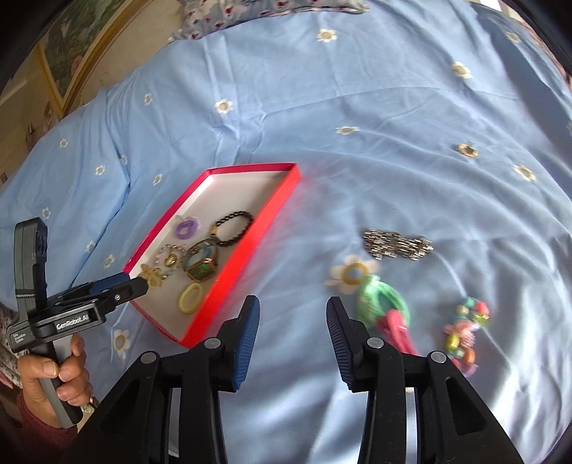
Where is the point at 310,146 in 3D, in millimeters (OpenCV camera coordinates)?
(36, -175, 365)

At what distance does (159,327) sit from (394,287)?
239 millimetres

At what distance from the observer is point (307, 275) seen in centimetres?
21.0

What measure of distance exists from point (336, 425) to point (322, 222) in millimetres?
206

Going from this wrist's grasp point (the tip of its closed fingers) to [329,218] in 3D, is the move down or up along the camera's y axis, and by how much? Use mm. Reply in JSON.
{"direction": "up", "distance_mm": 67}

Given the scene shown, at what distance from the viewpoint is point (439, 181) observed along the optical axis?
0.21 meters

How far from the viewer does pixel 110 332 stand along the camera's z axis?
24.4 cm

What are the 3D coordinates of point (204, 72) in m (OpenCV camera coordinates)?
(-0.237, -0.474, 0.431)

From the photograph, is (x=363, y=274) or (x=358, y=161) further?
(x=358, y=161)

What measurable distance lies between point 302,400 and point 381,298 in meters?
0.10

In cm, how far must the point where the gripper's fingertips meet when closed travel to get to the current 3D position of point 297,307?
6.1

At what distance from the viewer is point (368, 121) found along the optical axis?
1.184 feet

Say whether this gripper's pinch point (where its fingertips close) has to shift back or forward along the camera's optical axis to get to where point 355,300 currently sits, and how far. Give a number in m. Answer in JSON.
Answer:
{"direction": "forward", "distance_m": 0.046}

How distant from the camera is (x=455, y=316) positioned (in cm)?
12.9

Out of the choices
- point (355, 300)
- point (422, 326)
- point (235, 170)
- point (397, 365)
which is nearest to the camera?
point (397, 365)

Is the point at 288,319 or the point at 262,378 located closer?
the point at 262,378

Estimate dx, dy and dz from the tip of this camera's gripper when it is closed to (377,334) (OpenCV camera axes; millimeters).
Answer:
(63, 30, 15)

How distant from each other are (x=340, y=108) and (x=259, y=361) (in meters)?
0.48

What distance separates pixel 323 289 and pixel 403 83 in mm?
460

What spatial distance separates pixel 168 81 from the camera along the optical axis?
1.473 ft

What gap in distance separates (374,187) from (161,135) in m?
0.67

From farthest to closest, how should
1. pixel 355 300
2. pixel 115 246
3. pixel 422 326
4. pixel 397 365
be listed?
pixel 115 246 > pixel 355 300 > pixel 422 326 > pixel 397 365

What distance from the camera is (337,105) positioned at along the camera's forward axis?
0.40 metres

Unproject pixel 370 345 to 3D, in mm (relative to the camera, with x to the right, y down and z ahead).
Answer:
(31, 39, 74)

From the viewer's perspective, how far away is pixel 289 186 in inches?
11.97

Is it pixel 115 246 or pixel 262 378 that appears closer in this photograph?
pixel 262 378

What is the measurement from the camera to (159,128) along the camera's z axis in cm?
55.0
